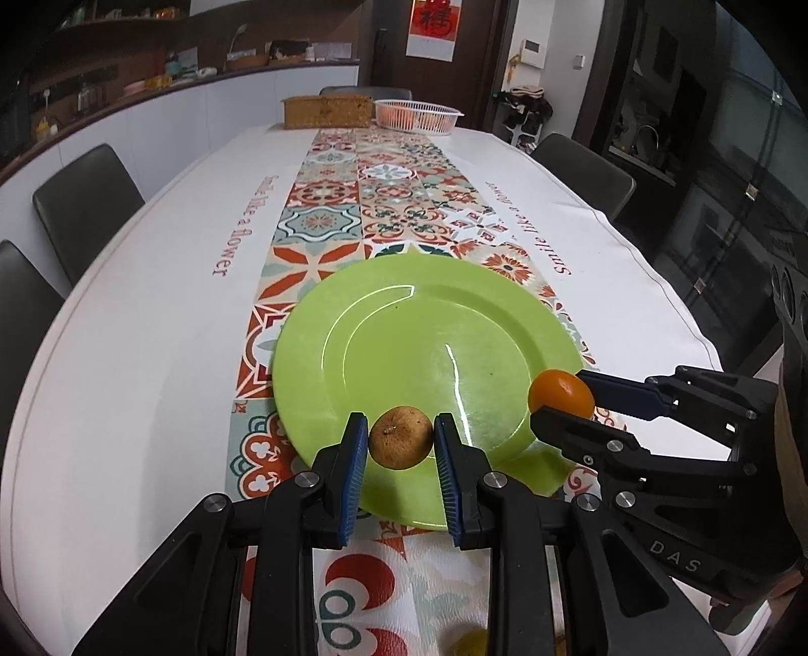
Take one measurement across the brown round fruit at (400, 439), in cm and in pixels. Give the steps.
Physical size ≈ 2.6 cm
Opposite edges: (400, 406), (400, 469)
Size in pixels = 469 - 406 = 63 px
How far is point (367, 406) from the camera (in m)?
0.186
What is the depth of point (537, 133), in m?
1.565
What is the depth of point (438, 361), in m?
0.215
